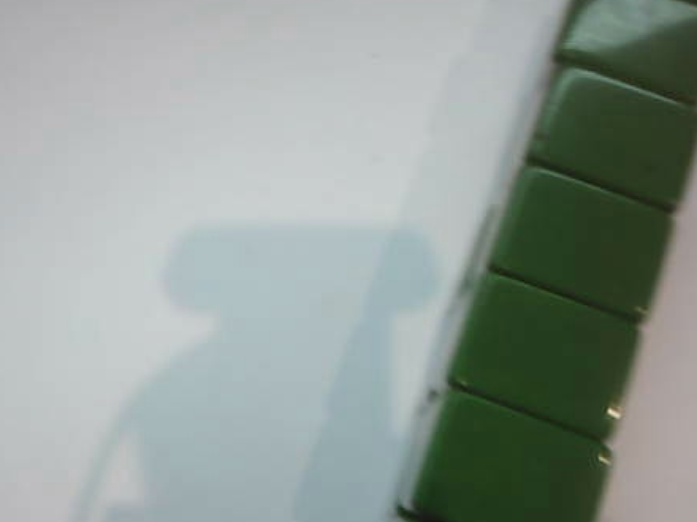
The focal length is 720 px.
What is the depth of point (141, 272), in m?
0.238
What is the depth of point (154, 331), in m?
0.234
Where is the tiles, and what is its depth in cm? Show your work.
Pixel: (548, 353)
Endpoints: (466, 325), (623, 384)
Size in the image = √((623 - 466)² + (384 - 325)²) = 168 px
Physical size ≈ 4.2 cm
Depth = focal length × physical size / size in the image = 720 × 4.2 / 168 = 18.0 cm
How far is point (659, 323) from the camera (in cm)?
23.6
